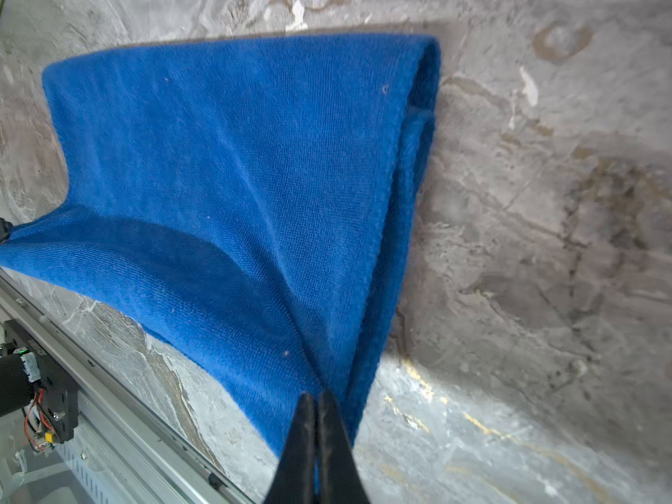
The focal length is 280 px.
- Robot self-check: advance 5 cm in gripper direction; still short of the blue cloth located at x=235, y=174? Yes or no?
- Yes.
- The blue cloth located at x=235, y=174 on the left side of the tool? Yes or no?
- Yes.
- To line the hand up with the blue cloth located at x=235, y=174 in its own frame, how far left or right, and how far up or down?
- Left by 4.1 cm, up by 5.3 cm.
